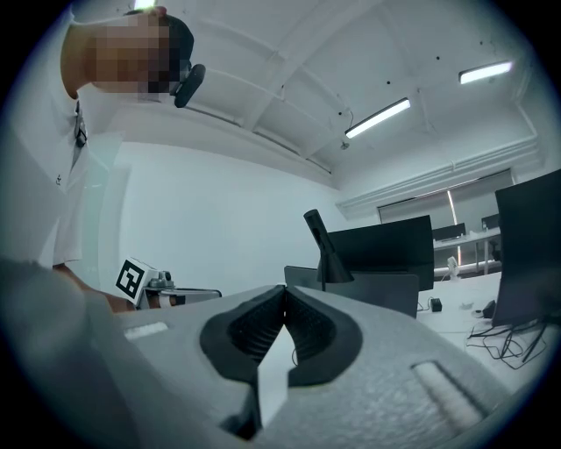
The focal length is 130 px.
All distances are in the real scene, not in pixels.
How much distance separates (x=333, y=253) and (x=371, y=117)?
96.64 inches

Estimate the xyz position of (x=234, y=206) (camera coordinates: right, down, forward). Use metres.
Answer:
(-0.636, -0.209, 1.717)

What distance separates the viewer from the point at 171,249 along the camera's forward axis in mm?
1177

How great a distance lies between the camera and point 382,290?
433 mm

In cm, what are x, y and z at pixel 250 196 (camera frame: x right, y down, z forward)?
(-46.3, -37.0, 189.4)

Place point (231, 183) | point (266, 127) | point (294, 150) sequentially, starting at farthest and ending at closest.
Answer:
point (294, 150), point (266, 127), point (231, 183)

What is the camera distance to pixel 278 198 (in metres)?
2.21

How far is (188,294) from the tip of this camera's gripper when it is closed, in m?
0.18

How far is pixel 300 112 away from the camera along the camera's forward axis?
2144mm

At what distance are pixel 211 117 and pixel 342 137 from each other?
262.0 centimetres

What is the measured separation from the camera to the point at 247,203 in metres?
1.85

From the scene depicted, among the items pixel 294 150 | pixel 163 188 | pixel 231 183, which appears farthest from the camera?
pixel 294 150

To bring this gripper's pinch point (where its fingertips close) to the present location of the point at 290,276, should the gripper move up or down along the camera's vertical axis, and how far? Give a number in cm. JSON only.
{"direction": "down", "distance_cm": 34.2}

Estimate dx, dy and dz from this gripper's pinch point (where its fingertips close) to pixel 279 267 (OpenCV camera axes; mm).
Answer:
(-32, 635, 1815)

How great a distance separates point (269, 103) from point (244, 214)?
188.7cm

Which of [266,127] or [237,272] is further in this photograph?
[266,127]

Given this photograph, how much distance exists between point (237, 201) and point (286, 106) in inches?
79.20

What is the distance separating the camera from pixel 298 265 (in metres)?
2.15

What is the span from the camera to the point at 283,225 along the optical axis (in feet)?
7.04

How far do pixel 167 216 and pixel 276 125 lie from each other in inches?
103.24

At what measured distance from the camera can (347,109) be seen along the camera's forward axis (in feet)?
6.09

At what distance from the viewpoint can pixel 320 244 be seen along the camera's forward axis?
0.39 meters

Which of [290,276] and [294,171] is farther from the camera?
[294,171]

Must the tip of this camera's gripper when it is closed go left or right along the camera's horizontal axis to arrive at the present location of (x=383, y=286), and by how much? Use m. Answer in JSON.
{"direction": "right", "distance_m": 0.424}

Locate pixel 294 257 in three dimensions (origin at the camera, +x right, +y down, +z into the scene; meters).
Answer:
(0.202, 0.581, 2.128)

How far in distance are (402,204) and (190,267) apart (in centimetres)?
425.9
